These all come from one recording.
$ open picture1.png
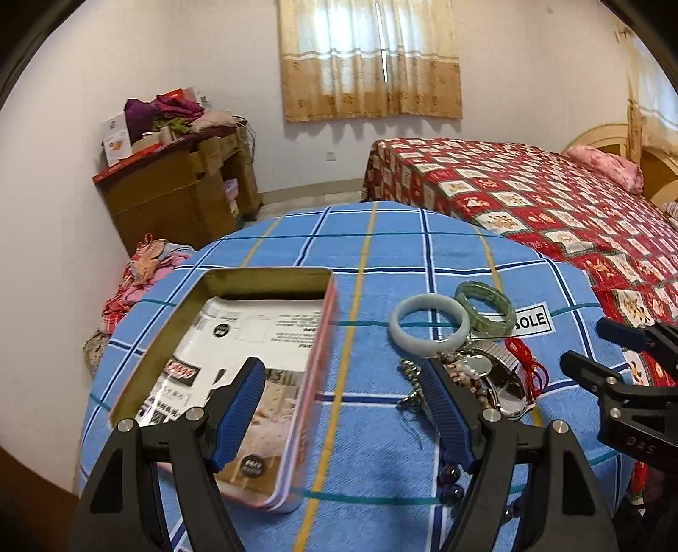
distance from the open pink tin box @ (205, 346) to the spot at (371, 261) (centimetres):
21
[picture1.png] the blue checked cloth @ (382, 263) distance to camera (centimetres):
31
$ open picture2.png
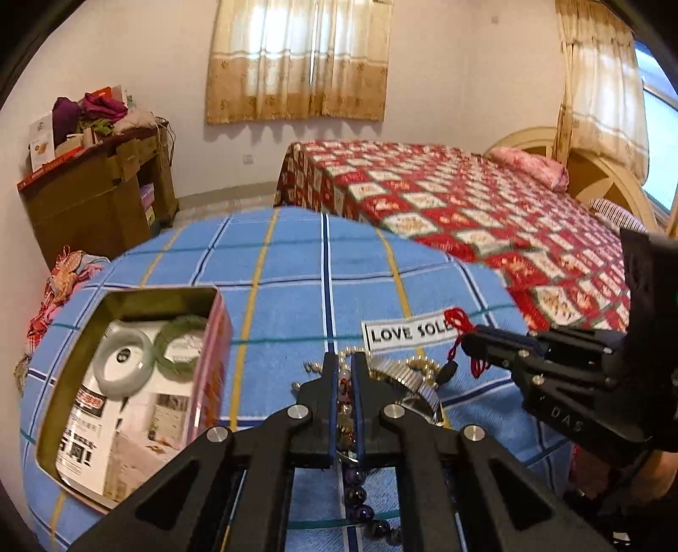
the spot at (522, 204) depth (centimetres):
72
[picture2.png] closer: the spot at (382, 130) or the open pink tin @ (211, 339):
open pink tin @ (211, 339)
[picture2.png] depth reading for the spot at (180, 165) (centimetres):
165
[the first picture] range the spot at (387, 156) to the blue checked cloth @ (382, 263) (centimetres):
91
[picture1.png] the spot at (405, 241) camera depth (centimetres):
33
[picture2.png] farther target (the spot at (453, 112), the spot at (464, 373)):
spot at (453, 112)
